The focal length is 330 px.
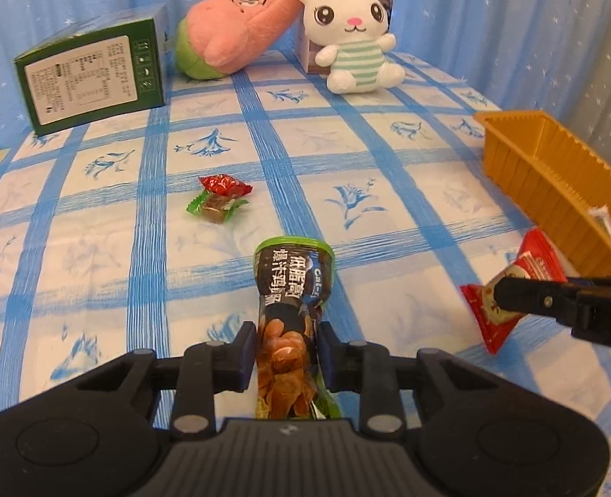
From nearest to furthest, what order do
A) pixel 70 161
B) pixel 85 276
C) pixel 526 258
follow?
pixel 526 258, pixel 85 276, pixel 70 161

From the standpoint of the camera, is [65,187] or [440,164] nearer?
[65,187]

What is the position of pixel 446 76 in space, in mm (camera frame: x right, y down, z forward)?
(299, -356, 579)

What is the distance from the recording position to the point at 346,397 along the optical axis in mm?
175

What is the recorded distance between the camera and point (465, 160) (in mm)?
357

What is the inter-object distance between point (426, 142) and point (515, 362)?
0.274 metres

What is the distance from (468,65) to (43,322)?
950 millimetres

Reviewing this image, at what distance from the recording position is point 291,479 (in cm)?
4.6

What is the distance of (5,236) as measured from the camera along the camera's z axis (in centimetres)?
22.1

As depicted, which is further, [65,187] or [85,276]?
[65,187]

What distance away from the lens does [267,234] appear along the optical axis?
0.840 feet

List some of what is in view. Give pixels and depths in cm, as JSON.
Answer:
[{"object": "green box", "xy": [89, 71], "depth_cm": 30.9}, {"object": "green-wrapped candy", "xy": [216, 208], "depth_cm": 25.2}, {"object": "white rabbit plush", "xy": [353, 35], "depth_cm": 37.8}, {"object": "dark green-edged snack packet", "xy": [293, 306], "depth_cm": 15.7}, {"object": "red candy", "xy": [224, 185], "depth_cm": 26.2}, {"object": "pink plush", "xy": [238, 31], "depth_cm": 38.5}]

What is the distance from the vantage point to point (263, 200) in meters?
0.280

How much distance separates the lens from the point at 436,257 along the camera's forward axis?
25.6 cm

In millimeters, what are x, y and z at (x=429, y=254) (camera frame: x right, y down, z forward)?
(101, 5, 258)

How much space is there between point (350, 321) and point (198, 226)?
13.8cm

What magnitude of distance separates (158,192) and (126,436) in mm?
261

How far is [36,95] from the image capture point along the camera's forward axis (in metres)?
0.295
